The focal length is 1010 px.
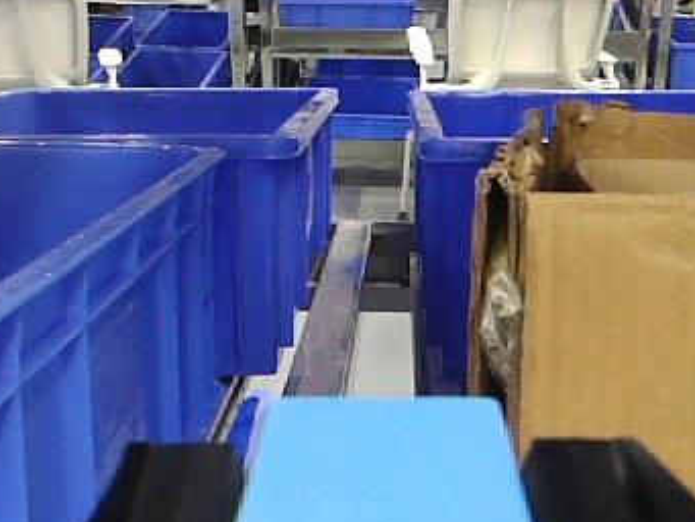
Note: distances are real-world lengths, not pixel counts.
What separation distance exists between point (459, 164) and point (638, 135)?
4.47 inches

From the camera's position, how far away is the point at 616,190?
576 mm

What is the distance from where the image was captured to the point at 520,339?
1.120 ft

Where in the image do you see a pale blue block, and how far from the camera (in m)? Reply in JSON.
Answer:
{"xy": [378, 488], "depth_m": 0.100}

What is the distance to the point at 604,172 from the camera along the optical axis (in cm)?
58.2

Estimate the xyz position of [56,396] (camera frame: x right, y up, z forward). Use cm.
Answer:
(-10.1, -4.7, 35.6)

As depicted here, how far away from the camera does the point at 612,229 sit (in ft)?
1.066

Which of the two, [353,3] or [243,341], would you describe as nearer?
[243,341]

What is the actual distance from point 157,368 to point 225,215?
15.5cm

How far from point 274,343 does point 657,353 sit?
38.9 cm

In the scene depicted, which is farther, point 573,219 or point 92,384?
point 92,384

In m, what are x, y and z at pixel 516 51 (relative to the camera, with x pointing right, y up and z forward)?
(0.380, 0.468, 2.238)

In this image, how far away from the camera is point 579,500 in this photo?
3.92 inches

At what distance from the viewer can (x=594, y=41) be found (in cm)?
221.9

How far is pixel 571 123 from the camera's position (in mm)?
604

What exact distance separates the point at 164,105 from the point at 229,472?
38.60 inches

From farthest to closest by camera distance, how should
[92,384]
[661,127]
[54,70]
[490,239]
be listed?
[54,70], [661,127], [92,384], [490,239]

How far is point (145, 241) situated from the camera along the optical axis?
1.505 ft
